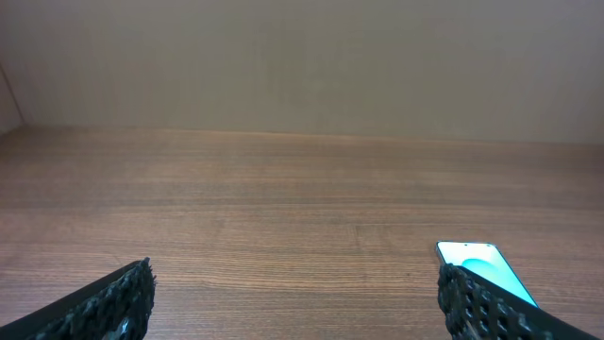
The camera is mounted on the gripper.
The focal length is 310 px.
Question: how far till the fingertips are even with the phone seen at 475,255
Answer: 19.2 cm

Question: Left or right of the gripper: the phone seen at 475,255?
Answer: right

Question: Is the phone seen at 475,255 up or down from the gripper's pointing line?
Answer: down

